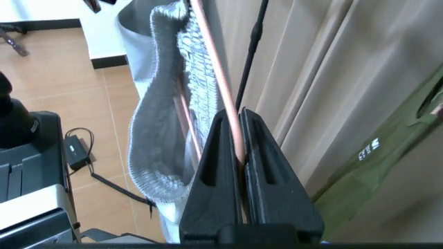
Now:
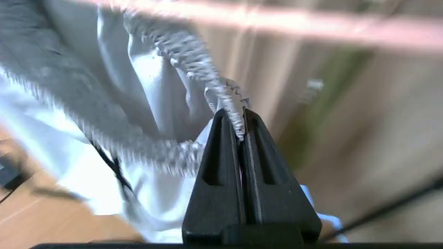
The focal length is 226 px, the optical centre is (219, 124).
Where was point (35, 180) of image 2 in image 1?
[94, 167]
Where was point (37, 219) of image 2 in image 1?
[87, 200]
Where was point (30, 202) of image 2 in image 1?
[85, 184]
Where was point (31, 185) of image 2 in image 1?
[90, 170]
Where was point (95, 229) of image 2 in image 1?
[129, 225]
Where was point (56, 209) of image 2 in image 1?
[104, 196]
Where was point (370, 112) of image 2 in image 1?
[430, 188]
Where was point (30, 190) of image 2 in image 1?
[89, 174]
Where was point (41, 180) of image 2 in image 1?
[100, 167]
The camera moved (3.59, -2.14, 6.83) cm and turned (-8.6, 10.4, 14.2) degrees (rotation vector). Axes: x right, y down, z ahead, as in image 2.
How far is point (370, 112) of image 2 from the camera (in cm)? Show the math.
Same point in image 1: (430, 188)
Lens distortion: small
With the camera's turn undone = (430, 188) rotated by (8.6, -10.4, -14.2) degrees = (366, 106)
Parallax in y = 106 − 112 = -6 px, too small to triangulate
Depth ≈ 62.8 cm
